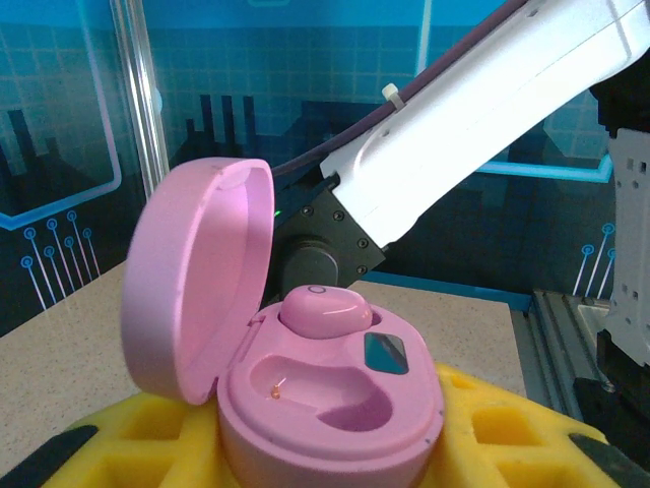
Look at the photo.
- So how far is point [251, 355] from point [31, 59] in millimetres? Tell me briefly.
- It's about 676 millimetres.
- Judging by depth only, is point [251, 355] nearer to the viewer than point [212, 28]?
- Yes.
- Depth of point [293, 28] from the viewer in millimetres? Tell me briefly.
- Around 618 millimetres.
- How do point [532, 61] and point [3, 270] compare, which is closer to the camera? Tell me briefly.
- Closer: point [532, 61]
